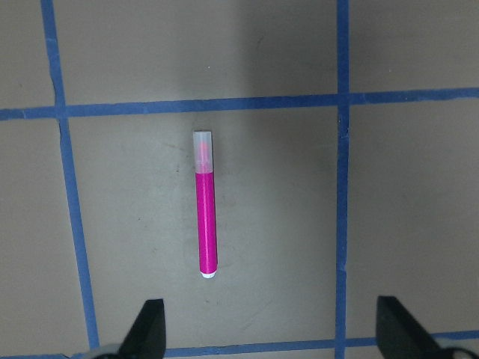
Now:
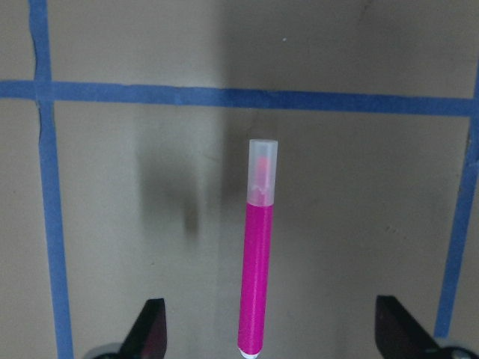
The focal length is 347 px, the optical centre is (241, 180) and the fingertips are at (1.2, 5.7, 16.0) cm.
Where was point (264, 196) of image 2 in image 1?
[205, 166]
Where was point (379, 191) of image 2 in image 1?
[283, 159]
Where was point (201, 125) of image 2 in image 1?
[162, 126]
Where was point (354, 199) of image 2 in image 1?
[267, 166]
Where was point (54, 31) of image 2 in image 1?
[65, 74]
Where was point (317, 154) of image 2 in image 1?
[239, 138]
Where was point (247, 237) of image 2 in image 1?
[197, 195]
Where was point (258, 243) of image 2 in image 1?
[204, 196]
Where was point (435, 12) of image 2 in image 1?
[303, 40]
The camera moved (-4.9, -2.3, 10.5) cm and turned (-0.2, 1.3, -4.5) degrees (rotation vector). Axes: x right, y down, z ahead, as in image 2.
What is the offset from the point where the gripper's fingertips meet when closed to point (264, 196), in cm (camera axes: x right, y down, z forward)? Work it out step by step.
In image 1: (205, 166)
Lens distortion: small
Without the rotation = (205, 166) rotated by (0.2, -1.3, 4.5) degrees = (198, 162)
Parallax in x = 198 - 264 = -66 px
Pixels from centre = 198 - 241 = -43 px
Depth = (focal length × move right - pixels from centre × move ahead) / parallax = (347 × (-4.9) - (-43) × 10.5) / (-66) = (-1700.3 - (-451.5)) / (-66) = -1248.8 / (-66) = 18.9 cm
Right of the camera = (x - centre x) × depth / focal length = (264 - 241) × 18.9 / 347 = 1.3 cm
Down from the camera = (y - centre y) × depth / focal length = (196 - 180) × 18.9 / 347 = 0.9 cm
From the fingertips = (right, down, depth) - fingertips = (1.3, 0.9, 18.9) - (1.2, 5.7, 16.0) = (0.1, -4.8, 2.9) cm
Between the fingers? no
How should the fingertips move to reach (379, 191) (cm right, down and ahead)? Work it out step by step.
In image 1: (283, 159)
Lens distortion: small
Without the rotation = (283, 159) rotated by (0.2, -1.3, 4.5) degrees = (277, 161)
Parallax in x = 277 - 379 = -102 px
Pixels from centre = 277 - 241 = 36 px
Depth = (focal length × move right - pixels from centre × move ahead) / parallax = (347 × (-4.9) - 36 × 10.5) / (-102) = (-1700.3 - 378) / (-102) = -2078.3 / (-102) = 20.4 cm
Right of the camera = (x - centre x) × depth / focal length = (379 - 241) × 20.4 / 347 = 8.1 cm
Down from the camera = (y - centre y) × depth / focal length = (191 - 180) × 20.4 / 347 = 0.6 cm
From the fingertips = (right, down, depth) - fingertips = (8.1, 0.6, 20.4) - (1.2, 5.7, 16.0) = (6.9, -5.1, 4.4) cm
Between the fingers? no
